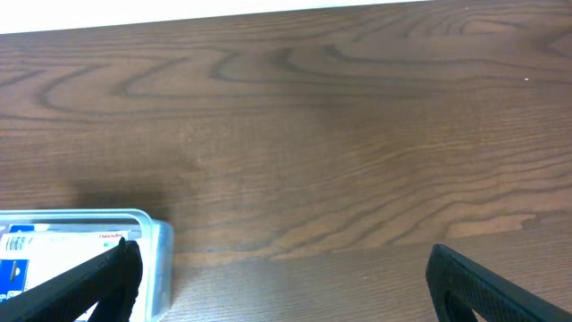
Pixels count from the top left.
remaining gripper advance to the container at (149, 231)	180 mm
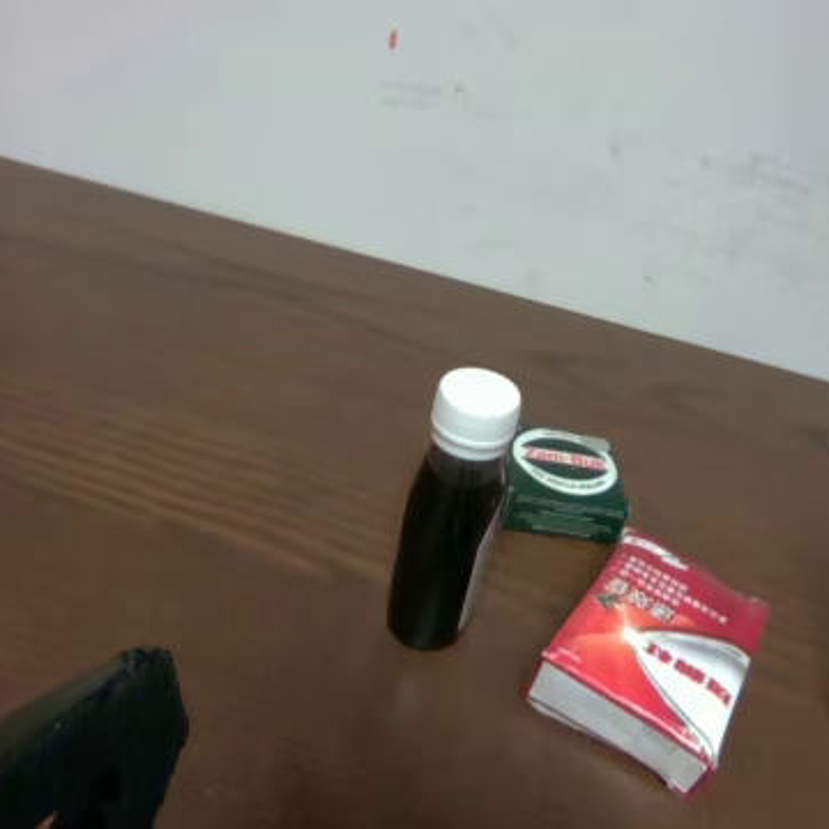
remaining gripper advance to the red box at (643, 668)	134 mm
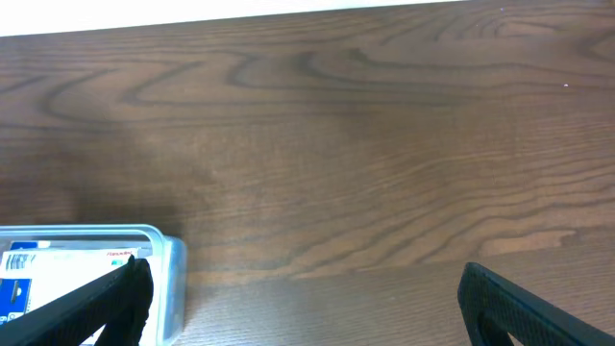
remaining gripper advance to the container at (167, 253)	175 mm
